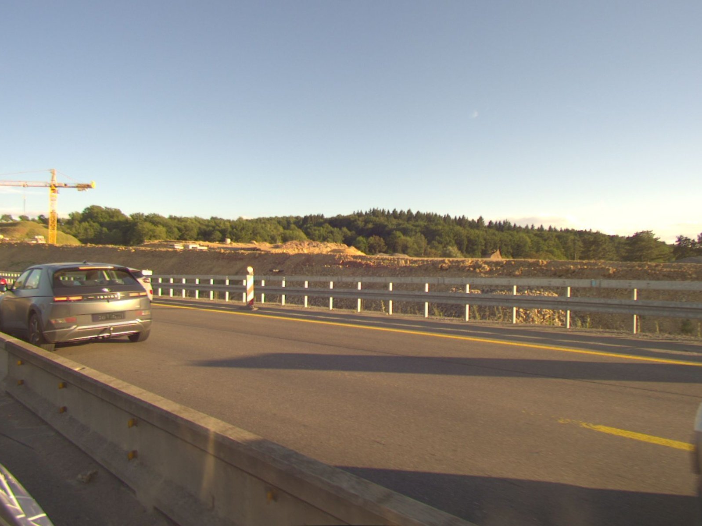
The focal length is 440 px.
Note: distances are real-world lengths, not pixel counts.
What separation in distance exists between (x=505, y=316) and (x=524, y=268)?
594 cm

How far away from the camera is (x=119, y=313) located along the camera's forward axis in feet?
22.6

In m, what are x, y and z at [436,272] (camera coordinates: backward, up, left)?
(-21.02, -0.45, -4.08)

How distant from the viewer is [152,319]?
7.41 meters

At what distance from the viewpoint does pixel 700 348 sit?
7.50 meters

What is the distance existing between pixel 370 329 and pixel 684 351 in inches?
230

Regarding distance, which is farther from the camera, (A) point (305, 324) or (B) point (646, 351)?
(A) point (305, 324)

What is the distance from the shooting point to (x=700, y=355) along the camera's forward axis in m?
7.04

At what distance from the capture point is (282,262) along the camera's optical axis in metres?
29.7

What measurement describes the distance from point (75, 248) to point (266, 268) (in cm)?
4828

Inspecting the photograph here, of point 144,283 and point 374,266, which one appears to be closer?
point 144,283

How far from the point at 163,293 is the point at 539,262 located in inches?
640

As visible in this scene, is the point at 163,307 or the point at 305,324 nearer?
the point at 163,307

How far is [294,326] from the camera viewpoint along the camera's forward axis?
10952 millimetres

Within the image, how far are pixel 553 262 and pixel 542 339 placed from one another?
11.5 m

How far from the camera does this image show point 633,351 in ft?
24.0

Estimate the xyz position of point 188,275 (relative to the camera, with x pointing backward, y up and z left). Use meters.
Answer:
(-35.04, -0.93, 13.02)

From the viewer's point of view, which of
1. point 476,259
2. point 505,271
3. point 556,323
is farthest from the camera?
point 476,259

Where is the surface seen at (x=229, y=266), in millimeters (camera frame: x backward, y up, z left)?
(-33376, -235, 9323)

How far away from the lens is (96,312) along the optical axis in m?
6.71

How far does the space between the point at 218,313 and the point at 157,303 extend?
740cm

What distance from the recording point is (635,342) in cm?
814

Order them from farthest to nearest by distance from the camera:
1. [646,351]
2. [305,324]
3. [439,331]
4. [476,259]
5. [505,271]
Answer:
[476,259] → [505,271] → [305,324] → [439,331] → [646,351]
